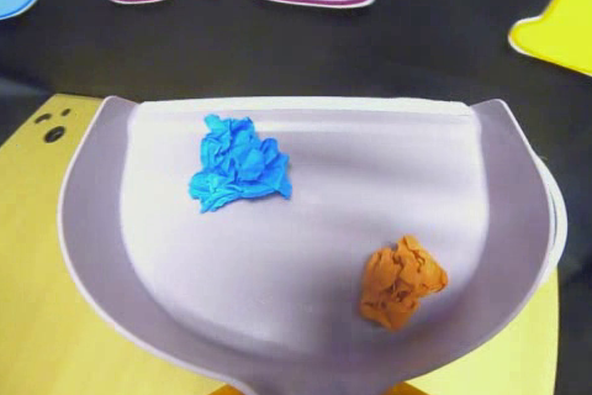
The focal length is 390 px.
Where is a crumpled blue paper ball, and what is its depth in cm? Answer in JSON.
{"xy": [238, 163], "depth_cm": 16.8}
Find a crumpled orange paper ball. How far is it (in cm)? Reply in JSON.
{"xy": [400, 282], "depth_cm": 15.2}
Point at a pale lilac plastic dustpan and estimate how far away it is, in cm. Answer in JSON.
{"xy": [312, 269], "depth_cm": 15.5}
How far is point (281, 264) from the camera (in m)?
0.16
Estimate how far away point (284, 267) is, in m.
0.16
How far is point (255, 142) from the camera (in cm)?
17.2
